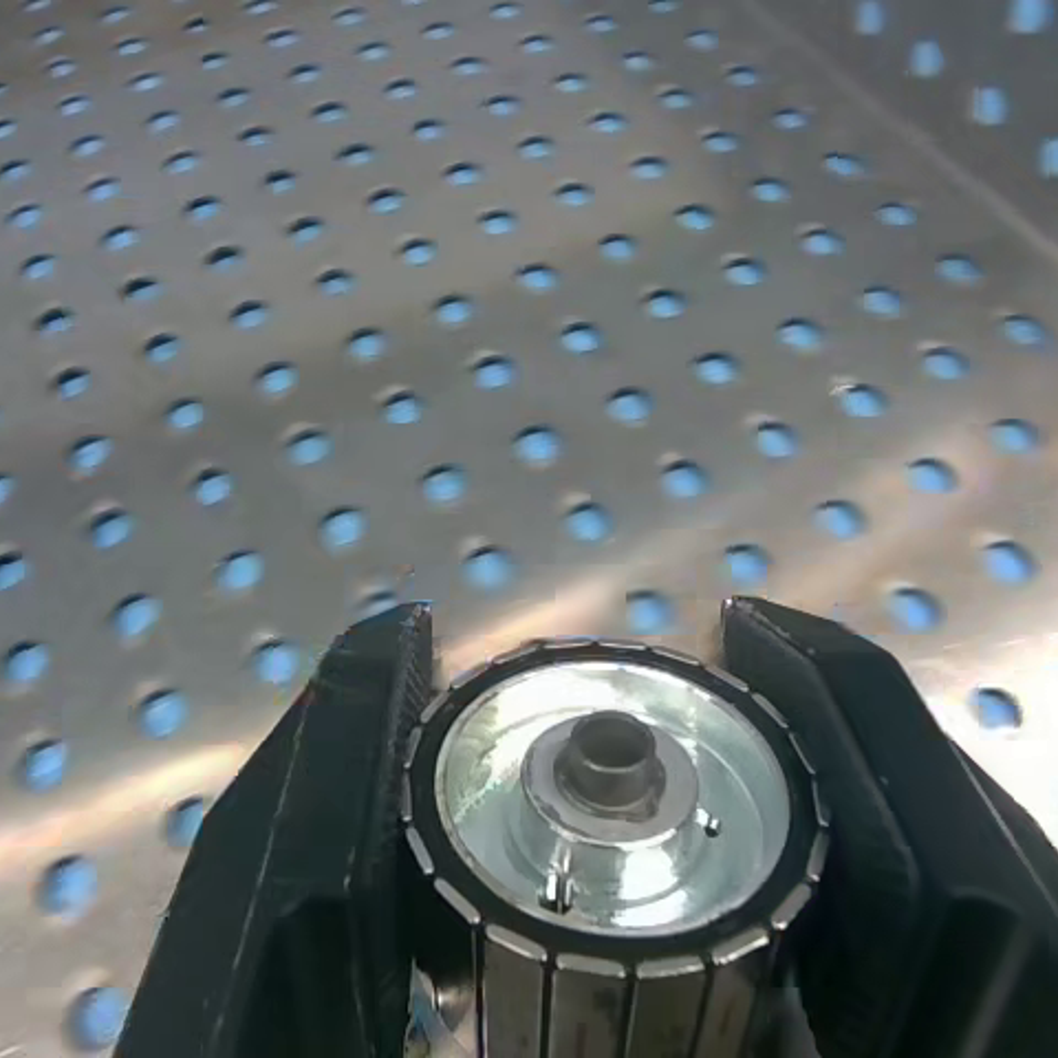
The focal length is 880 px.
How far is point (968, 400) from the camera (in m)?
0.15
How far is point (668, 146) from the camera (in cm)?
18.5
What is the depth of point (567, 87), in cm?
20.0
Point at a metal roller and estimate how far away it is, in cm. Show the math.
Location: (613, 814)
Edge pixels: (411, 848), (823, 848)
Span in pixels = 823 - 411 = 412 px
Physical span: about 3.2 cm
Distance from the camera = focal length * physical span / span in pixels = 880 * 3.2 / 412 = 6.8 cm
